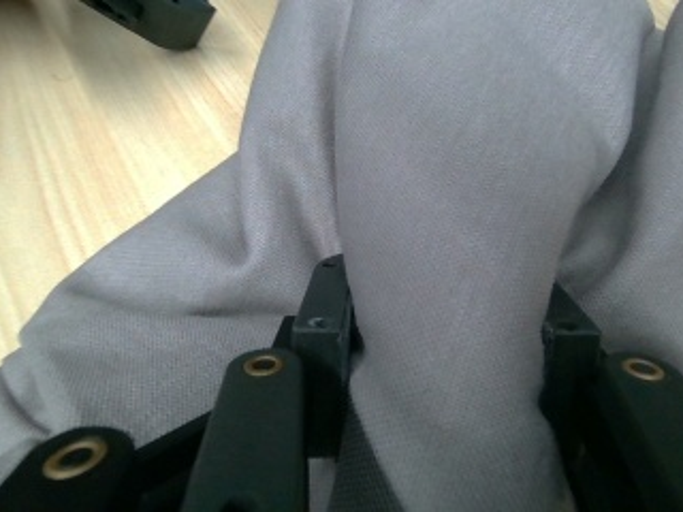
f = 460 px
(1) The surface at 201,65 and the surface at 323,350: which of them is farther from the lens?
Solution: The surface at 201,65.
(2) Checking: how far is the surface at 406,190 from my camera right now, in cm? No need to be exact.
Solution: 8 cm.
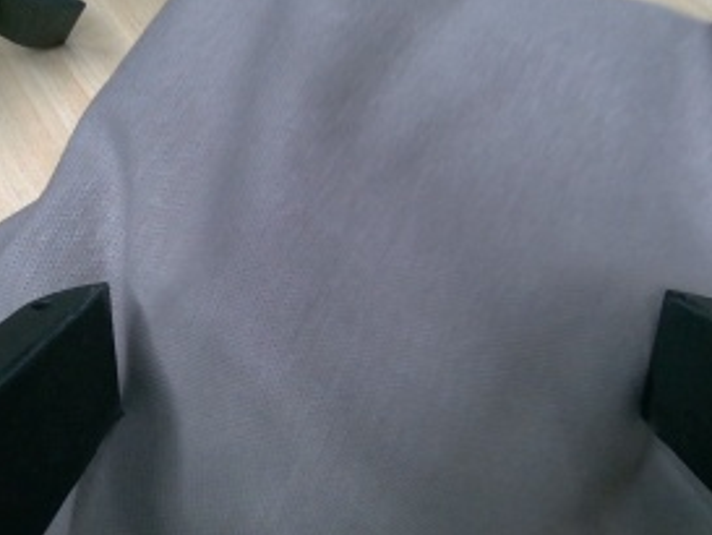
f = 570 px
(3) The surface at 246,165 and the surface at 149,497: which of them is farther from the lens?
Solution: The surface at 246,165.
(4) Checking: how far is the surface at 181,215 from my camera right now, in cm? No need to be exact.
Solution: 9 cm.
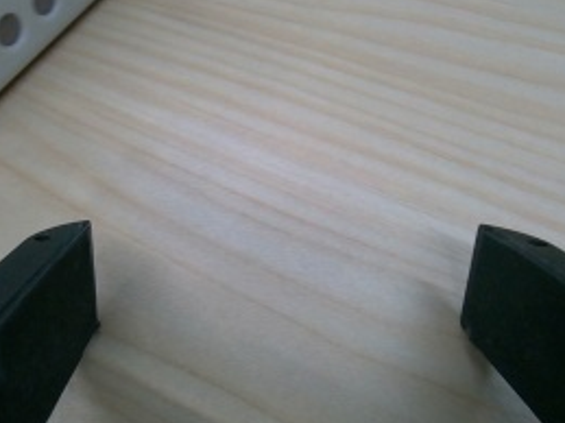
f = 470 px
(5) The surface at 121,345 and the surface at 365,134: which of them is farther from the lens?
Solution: The surface at 365,134.
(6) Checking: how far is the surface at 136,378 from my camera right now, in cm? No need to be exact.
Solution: 9 cm.
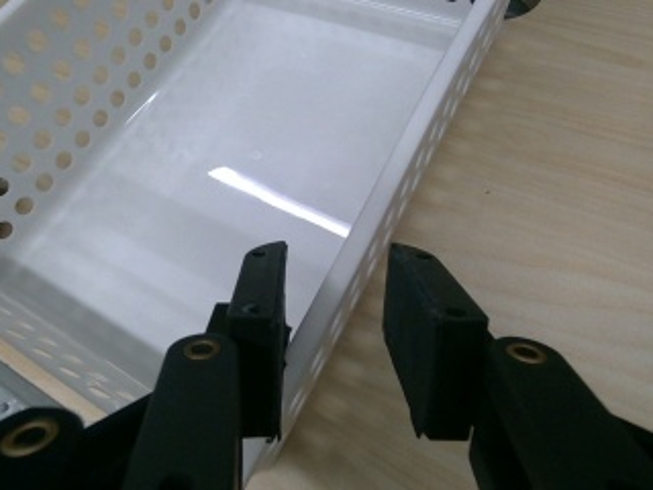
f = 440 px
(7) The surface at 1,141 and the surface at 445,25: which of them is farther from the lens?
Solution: The surface at 445,25.
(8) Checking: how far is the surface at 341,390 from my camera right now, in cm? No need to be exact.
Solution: 16 cm.
